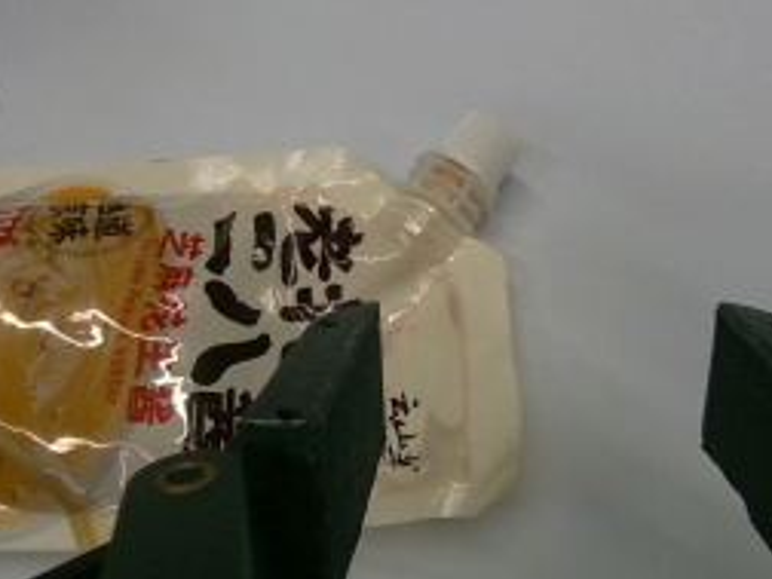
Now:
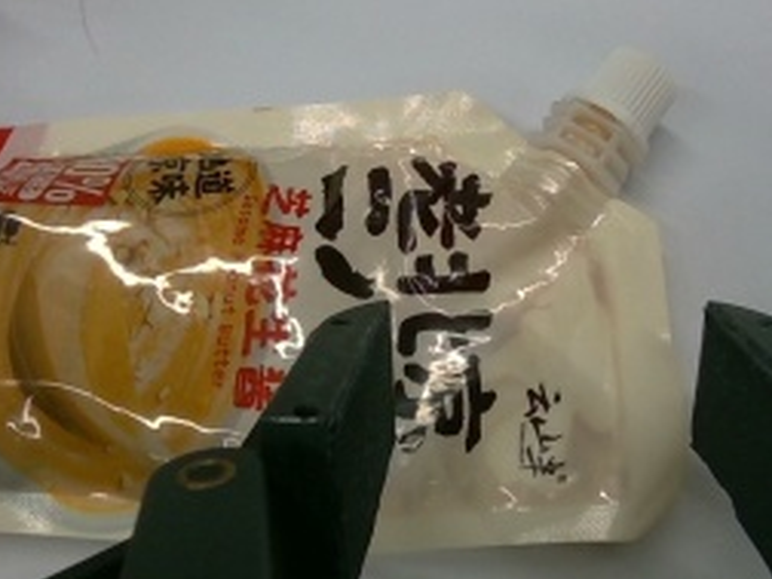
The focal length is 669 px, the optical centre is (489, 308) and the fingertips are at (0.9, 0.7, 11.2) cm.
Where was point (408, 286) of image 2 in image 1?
[290, 314]
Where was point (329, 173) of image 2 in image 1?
[220, 218]
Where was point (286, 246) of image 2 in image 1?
[179, 282]
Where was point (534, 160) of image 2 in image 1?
[401, 205]
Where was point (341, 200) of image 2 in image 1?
[230, 241]
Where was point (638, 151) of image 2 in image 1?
[488, 197]
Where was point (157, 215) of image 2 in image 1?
[58, 254]
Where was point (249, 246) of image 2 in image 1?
[145, 284]
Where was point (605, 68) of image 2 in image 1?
[459, 128]
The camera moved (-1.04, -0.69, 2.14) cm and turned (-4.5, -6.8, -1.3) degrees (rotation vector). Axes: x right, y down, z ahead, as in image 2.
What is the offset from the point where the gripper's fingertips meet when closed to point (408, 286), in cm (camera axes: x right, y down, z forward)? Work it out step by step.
Same point in image 1: (290, 314)
Lens distortion: small
With the camera's turn undone = (290, 314) rotated by (4.5, 6.8, 1.3) degrees = (374, 258)
Shift in x = 374 - 408 = -34 px
Pixels from centre = 374 - 489 = -115 px
Depth = (focal length × move right - pixels from centre × move ahead) / shift = (669 × (-1.04) - (-115) × 2.14) / (-34) = (-695.76 - (-246.1)) / (-34) = -449.66 / (-34) = 13.2 cm
Right of the camera = (x - centre x) × depth / focal length = (408 - 489) × 13.2 / 669 = -1.6 cm
Down from the camera = (y - centre y) × depth / focal length = (286 - 308) × 13.2 / 669 = -0.4 cm
Offset = (right, down, depth) - fingertips = (-1.6, -0.4, 13.2) - (0.9, 0.7, 11.2) = (-2.5, -1.1, 2.0) cm
Between the fingers? no
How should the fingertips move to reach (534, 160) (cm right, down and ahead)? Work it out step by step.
Same point in image 1: (401, 205)
Lens distortion: small
With the camera's turn undone = (401, 205) rotated by (4.5, 6.8, 1.3) degrees = (483, 150)
Shift in x = 483 - 534 = -51 px
Pixels from centre = 483 - 489 = -6 px
Depth = (focal length × move right - pixels from centre × move ahead) / shift = (669 × (-1.04) - (-6) × 2.14) / (-51) = (-695.76 - (-12.84)) / (-51) = -682.92 / (-51) = 13.4 cm
Right of the camera = (x - centre x) × depth / focal length = (534 - 489) × 13.4 / 669 = 0.9 cm
Down from the camera = (y - centre y) × depth / focal length = (160 - 308) × 13.4 / 669 = -3.0 cm
Offset = (right, down, depth) - fingertips = (0.9, -3.0, 13.4) - (0.9, 0.7, 11.2) = (0.0, -3.7, 2.2) cm
Between the fingers? no
